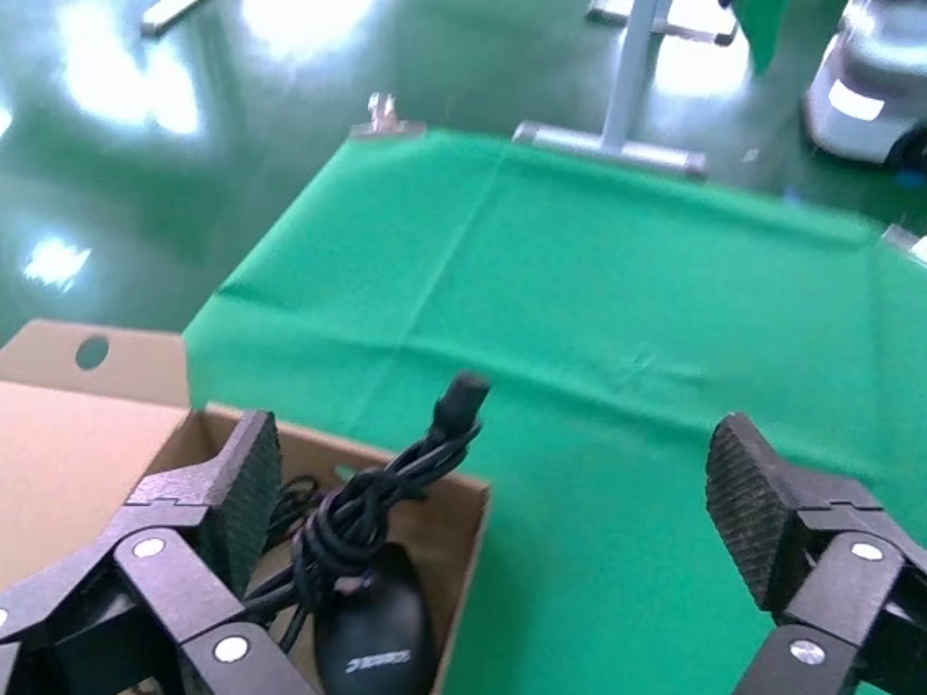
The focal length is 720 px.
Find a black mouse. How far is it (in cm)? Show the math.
Position in the image: (375, 641)
Endpoints: (314, 652), (430, 631)
Span in pixels = √((430 - 314)² + (652 - 631)²) = 118 px
Actual span ≈ 5.8 cm
Depth = focal length · actual span / span in pixels = 720 · 5.8 / 118 = 35.4 cm
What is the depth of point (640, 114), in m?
2.195
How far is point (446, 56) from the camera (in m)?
2.373
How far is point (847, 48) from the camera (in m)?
1.936
